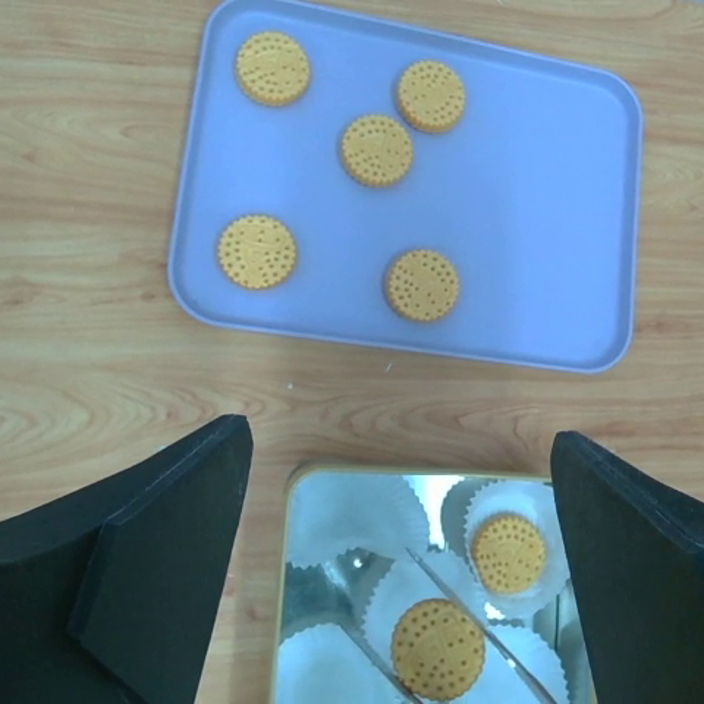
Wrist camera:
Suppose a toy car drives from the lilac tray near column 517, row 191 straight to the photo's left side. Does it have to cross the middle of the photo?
yes
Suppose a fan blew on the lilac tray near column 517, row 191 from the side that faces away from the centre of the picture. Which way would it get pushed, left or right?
left
